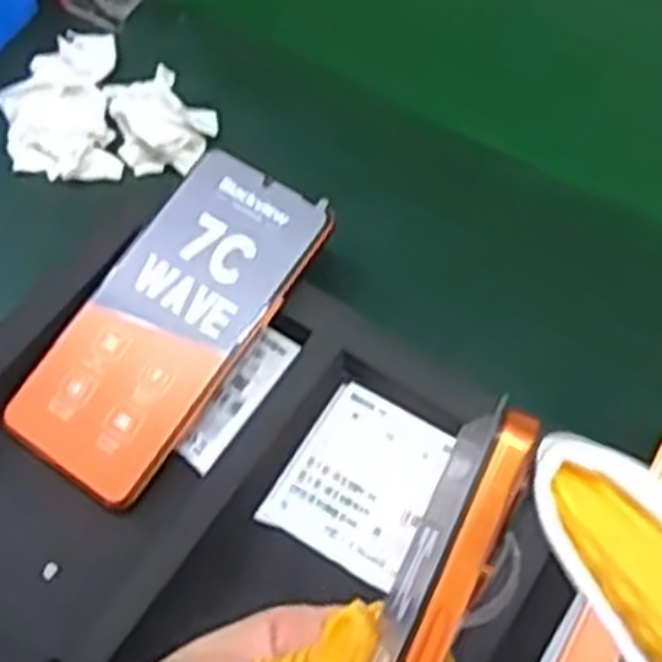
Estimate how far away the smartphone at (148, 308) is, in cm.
45.7
